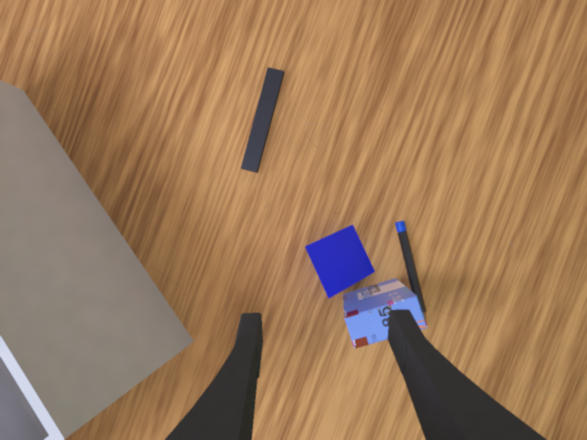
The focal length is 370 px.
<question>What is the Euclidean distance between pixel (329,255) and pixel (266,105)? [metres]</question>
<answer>0.16</answer>
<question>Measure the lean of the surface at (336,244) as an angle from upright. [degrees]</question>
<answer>52</answer>
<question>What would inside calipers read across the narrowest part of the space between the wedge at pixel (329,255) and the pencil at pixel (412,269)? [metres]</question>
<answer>0.03</answer>
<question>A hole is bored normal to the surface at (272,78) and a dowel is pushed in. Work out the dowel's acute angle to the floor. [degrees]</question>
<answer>90</answer>
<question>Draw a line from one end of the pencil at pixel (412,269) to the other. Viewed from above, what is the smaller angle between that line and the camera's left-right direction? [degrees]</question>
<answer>77</answer>
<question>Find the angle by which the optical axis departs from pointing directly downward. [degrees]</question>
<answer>7</answer>
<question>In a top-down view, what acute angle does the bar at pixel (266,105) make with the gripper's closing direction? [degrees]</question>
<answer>74</answer>
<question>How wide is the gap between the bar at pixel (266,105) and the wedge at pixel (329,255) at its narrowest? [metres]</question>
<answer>0.09</answer>
